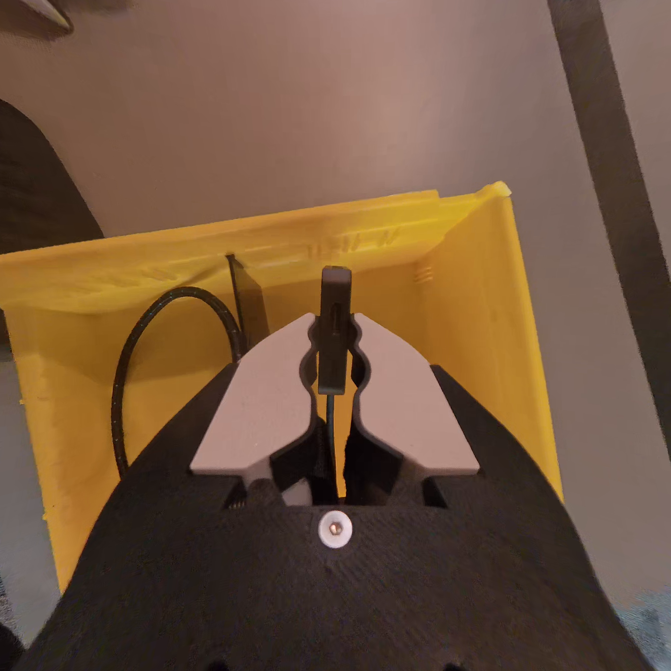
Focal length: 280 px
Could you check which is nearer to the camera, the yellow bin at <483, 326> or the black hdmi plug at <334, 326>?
black hdmi plug
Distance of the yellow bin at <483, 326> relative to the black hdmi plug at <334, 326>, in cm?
9.3
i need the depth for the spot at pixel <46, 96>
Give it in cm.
22.2
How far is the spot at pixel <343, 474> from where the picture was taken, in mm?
233
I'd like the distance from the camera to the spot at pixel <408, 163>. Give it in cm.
24.1
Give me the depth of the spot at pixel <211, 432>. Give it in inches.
2.8
